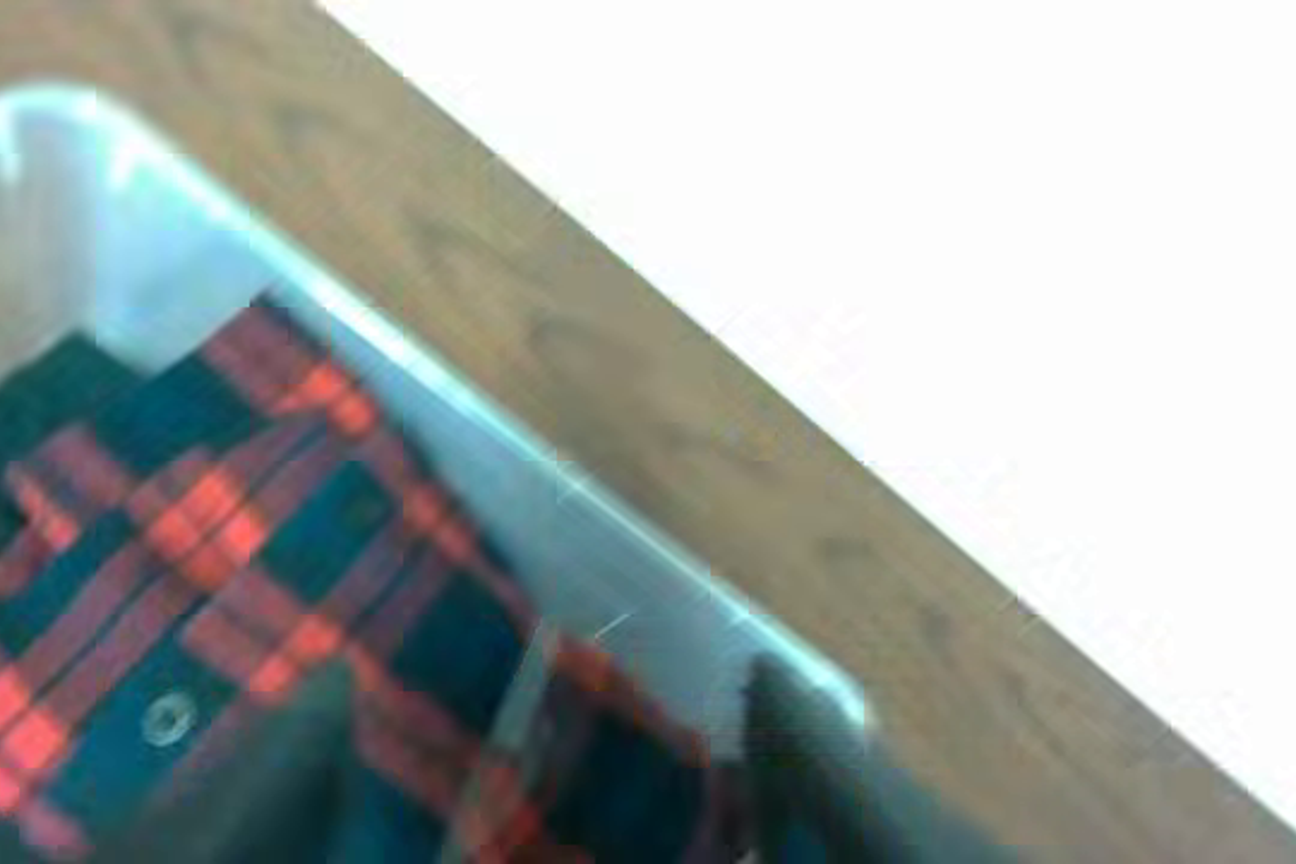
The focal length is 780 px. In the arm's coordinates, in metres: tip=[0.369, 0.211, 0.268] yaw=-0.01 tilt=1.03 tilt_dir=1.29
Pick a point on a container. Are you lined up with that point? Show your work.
Container: at (37, 226)
Spot straight below the gripper: (273, 838)
Error right in the image: about -0.133 m
Error up in the image: about 0.194 m
Image right, in the arm's axes = (cos(yaw), sin(yaw)) = (cos(-0.01), sin(-0.01)) = (1.000, -0.010)
Image up, in the arm's axes = (-sin(yaw), cos(yaw)) = (0.010, 1.000)
Move = error right * image right + error up * image up = -0.133 * (1.000, -0.010) + 0.194 * (0.010, 1.000) = (-0.131, 0.195) m
Goal = tip + move = (0.369, 0.211) + (-0.131, 0.195) = (0.238, 0.406) m
Length of the move = sqrt((-0.131)^2 + 0.195^2) = 0.235 m
Lined up (within 0.02 m)? 0.235 >= 0.02, so no
